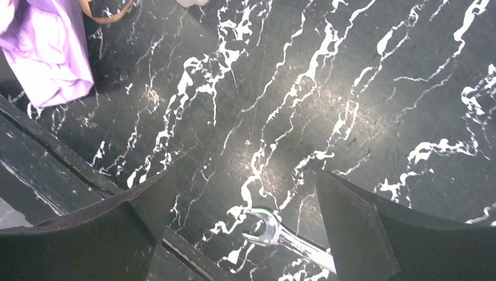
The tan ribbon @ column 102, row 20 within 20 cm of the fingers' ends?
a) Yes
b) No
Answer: b
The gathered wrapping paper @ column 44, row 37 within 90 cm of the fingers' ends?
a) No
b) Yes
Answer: b
